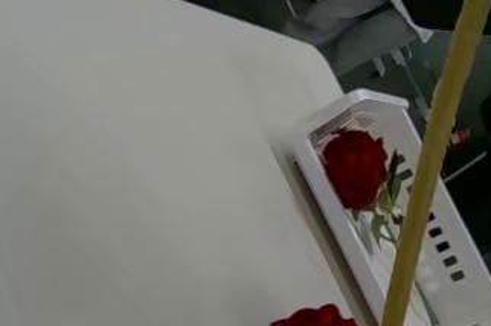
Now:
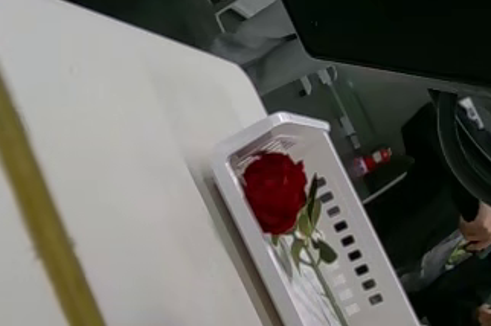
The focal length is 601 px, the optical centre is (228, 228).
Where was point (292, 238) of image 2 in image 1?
[372, 215]
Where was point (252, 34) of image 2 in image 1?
[324, 15]
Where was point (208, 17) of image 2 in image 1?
[279, 1]
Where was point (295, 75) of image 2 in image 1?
[368, 55]
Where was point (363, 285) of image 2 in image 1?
[444, 262]
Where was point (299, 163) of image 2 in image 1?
[379, 140]
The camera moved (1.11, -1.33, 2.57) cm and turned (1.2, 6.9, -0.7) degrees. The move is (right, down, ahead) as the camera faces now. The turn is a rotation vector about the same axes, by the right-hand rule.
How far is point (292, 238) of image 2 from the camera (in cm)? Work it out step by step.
Match in image 1: (372, 215)
Lens distortion: small
Corrected for the turn = (372, 215) rotated by (-1.2, -6.9, 0.7) degrees = (297, 229)
Parallax in y = 229 - 238 = -9 px, too small to triangulate
Depth ≈ 83.4 cm
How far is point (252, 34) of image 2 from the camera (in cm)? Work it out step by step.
Match in image 1: (324, 15)
Lens distortion: small
Corrected for the turn = (324, 15) rotated by (-1.2, -6.9, 0.7) degrees = (253, 32)
Parallax in y = 32 - 34 = -2 px, too small to triangulate
Depth ≈ 243.8 cm
